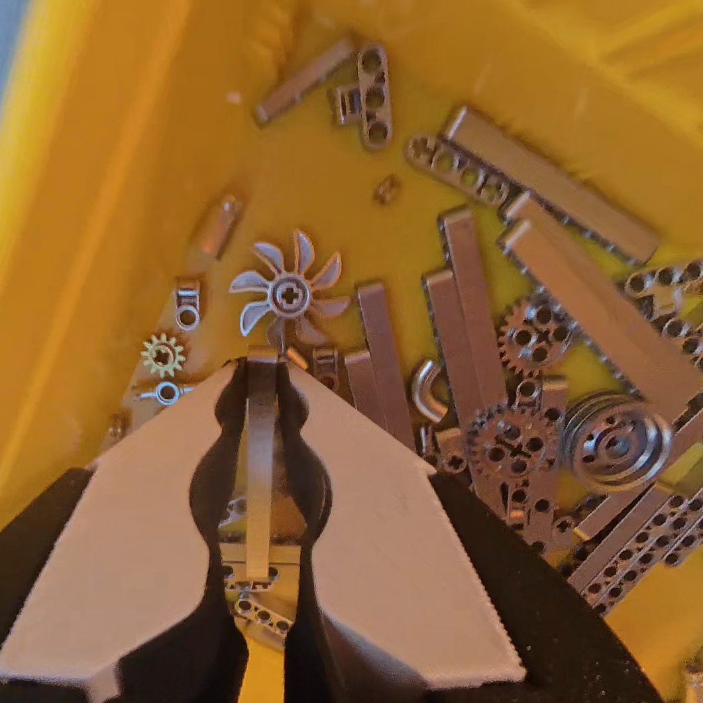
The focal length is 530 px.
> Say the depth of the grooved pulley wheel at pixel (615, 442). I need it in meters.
Estimated at 0.176 m.
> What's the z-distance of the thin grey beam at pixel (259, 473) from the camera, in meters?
I'd say 0.141 m.
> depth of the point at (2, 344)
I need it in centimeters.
Close to 7.0 cm.
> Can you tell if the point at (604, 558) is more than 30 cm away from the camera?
no
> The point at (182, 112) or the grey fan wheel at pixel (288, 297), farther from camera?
The grey fan wheel at pixel (288, 297) is more distant.
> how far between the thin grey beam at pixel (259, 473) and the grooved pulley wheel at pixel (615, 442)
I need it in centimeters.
Somewhere around 11.1 cm.
